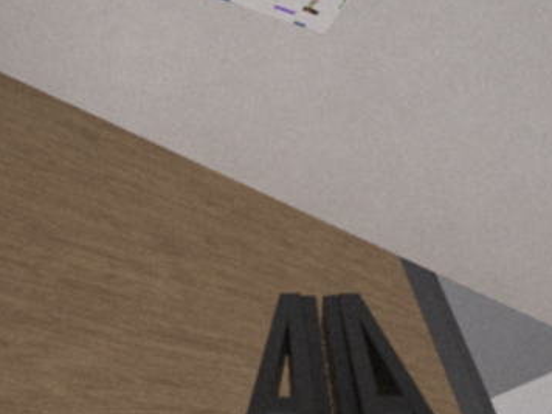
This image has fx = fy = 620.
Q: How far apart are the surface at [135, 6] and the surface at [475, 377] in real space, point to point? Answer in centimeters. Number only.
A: 163.9
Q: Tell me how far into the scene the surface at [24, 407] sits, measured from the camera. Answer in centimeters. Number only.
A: 58.9
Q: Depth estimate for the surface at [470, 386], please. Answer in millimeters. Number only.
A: 1696
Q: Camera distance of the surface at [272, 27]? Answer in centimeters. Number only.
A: 36.2
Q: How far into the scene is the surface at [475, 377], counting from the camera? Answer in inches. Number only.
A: 68.3
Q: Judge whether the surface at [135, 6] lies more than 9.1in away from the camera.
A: yes
